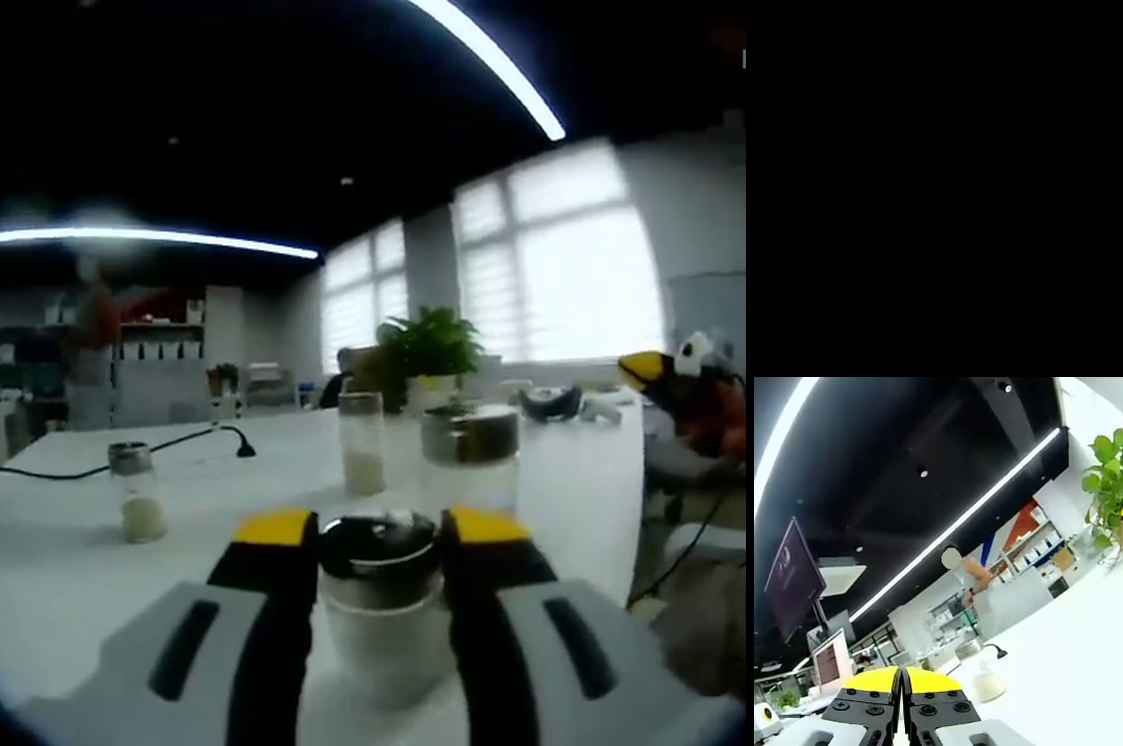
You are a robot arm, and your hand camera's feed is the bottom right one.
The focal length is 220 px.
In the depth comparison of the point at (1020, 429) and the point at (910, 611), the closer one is the point at (1020, 429).
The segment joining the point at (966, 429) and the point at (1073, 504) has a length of 3.2m.
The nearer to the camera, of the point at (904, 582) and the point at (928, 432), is the point at (928, 432).
